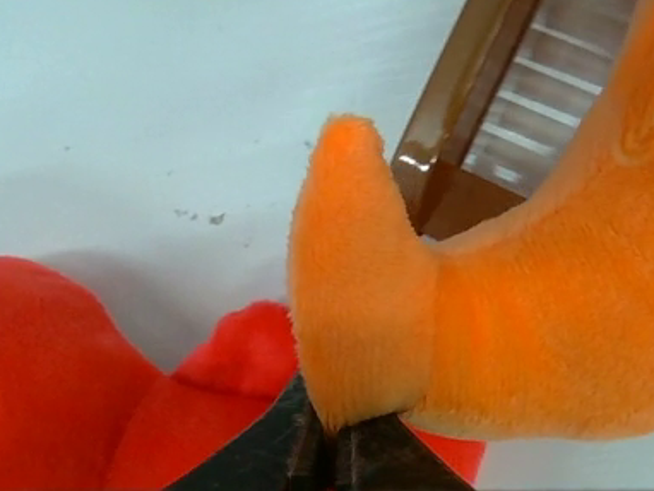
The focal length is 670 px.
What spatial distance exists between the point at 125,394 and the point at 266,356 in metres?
0.04

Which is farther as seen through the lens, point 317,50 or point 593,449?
point 317,50

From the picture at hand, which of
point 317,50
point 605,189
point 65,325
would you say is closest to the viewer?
point 605,189

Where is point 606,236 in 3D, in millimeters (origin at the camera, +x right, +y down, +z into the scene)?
(59, -2, 138)

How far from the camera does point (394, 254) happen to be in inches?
4.72

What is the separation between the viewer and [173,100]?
0.736 feet

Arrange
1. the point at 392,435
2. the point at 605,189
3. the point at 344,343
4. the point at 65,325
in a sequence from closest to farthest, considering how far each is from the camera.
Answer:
the point at 392,435, the point at 344,343, the point at 605,189, the point at 65,325

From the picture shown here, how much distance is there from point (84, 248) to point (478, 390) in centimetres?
15.3

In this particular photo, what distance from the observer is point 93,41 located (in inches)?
9.19

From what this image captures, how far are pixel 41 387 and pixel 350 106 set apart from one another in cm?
11.7

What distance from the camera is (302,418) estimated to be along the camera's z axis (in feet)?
0.34

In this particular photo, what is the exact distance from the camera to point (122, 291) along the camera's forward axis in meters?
0.23

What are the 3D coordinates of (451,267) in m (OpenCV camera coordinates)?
(0.025, 0.005, 0.134)

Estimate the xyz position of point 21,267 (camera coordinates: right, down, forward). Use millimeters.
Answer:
(-84, 6, 189)

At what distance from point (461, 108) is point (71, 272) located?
144 millimetres

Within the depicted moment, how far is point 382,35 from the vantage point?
8.11 inches

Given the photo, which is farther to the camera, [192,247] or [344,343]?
[192,247]

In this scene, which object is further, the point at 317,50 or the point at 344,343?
the point at 317,50

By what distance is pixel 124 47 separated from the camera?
0.23 metres

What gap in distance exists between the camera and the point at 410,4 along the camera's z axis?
20.4 cm

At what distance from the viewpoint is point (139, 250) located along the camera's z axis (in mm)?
226

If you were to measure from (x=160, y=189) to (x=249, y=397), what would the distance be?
8.3 cm
